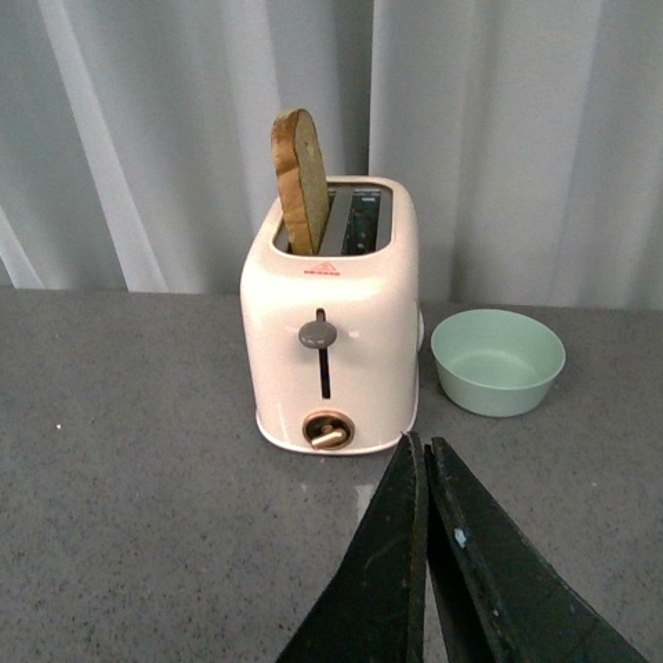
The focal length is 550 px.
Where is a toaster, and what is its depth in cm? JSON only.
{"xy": [332, 316], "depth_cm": 35.9}
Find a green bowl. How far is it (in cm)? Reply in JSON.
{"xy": [500, 359], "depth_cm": 55.9}
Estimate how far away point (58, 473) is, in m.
0.441
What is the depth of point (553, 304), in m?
0.654
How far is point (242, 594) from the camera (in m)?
0.353
